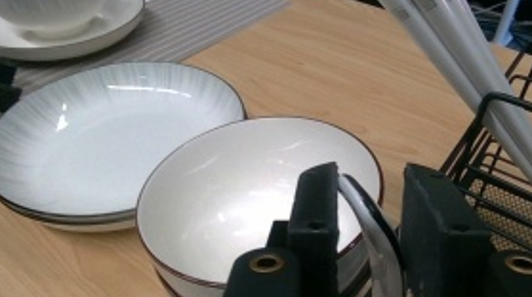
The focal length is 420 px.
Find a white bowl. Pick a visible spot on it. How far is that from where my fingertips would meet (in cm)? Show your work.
Where the fingertips would meet: at (362, 204), depth ≈ 11.2 cm
White bowl: at (218, 191), depth ≈ 22.1 cm
Forward = object depth − fingertip depth = 22.1 − 11.2 = 10.9 cm
Right of the fingertips ≈ -6.8 cm
Down from the fingertips ≈ -0.1 cm
Straight-line distance = √(forward² + right² + down²) = √(10.9² + (-6.8)² + (-0.1)²) = 12.8 cm
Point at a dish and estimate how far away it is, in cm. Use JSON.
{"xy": [16, 50], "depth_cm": 38.8}
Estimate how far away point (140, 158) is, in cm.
31.9
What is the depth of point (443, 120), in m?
0.392
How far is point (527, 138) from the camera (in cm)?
17.5
